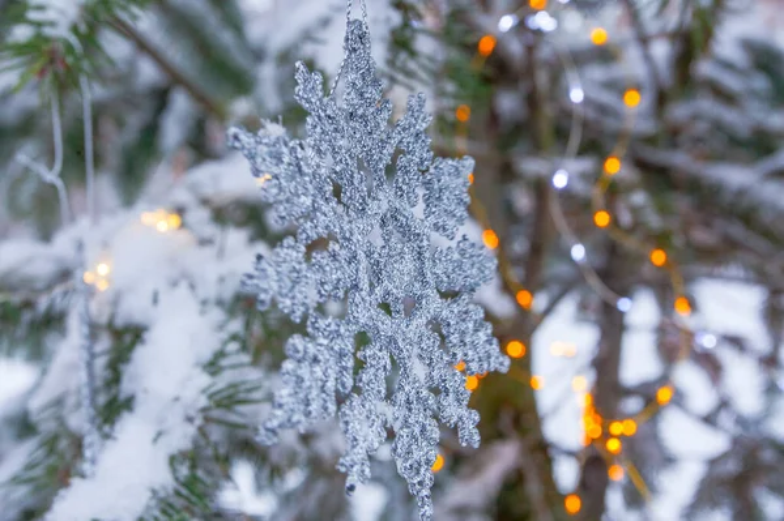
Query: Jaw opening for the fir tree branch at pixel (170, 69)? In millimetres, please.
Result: 10 mm
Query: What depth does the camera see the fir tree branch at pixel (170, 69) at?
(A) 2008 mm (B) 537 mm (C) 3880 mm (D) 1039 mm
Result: (D) 1039 mm
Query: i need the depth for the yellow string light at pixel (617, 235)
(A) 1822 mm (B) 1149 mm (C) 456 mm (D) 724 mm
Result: (B) 1149 mm
